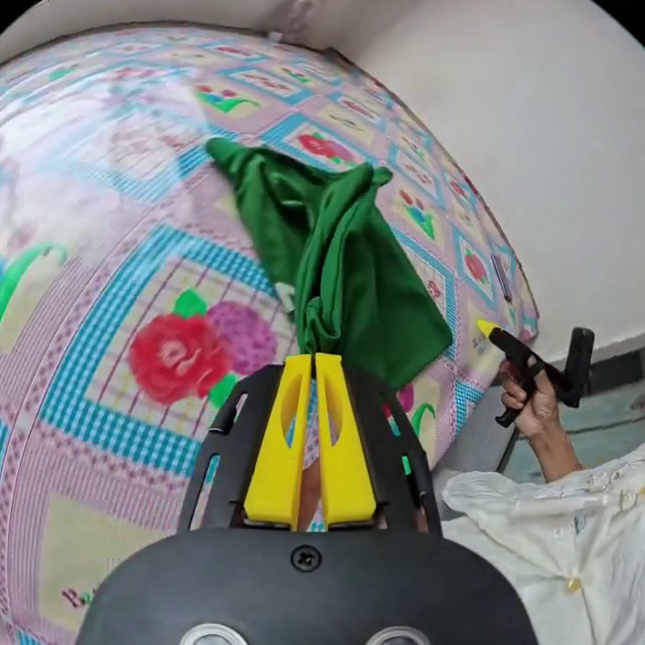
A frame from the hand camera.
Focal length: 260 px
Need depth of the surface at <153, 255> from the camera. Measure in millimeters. 212 mm
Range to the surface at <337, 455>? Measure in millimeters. 72 mm
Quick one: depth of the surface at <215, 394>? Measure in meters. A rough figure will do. 0.20 m
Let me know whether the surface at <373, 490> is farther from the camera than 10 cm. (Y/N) N
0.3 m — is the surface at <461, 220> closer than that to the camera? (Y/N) N
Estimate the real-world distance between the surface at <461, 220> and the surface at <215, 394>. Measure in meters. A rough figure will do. 0.81 m
